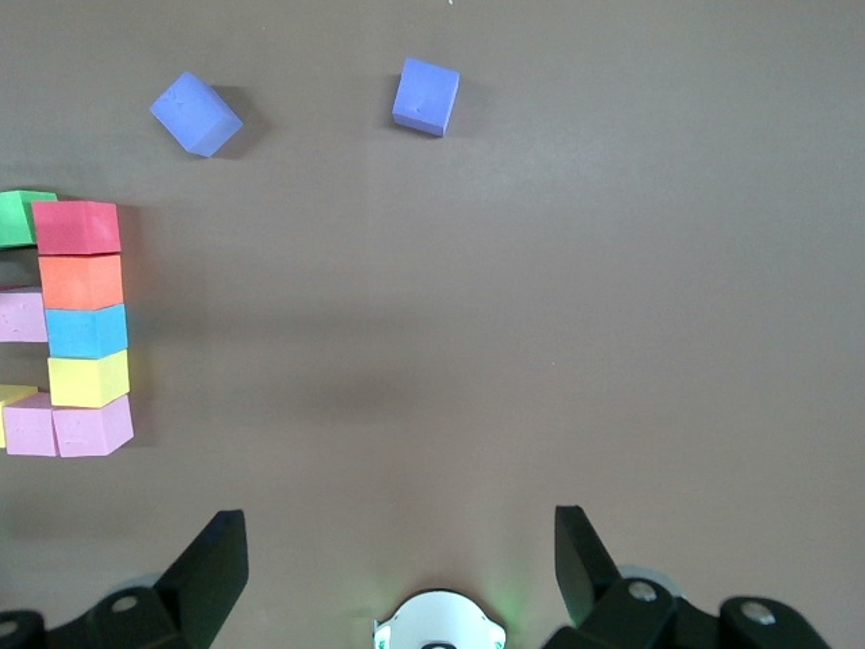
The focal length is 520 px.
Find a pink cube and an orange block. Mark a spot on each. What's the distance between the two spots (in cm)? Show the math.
Pink cube: at (88, 431), depth ≈ 64.1 cm
Orange block: at (76, 283), depth ≈ 60.8 cm
Gap across the image ≈ 18.1 cm
Depth gap = 64.1 - 60.8 = 3.3 cm
Distance = √(gap across the image² + depth gap²) = √(18.1² + 3.3²) = 18.4 cm
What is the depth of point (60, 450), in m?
0.646
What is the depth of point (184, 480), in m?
0.721
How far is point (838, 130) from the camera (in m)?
0.621
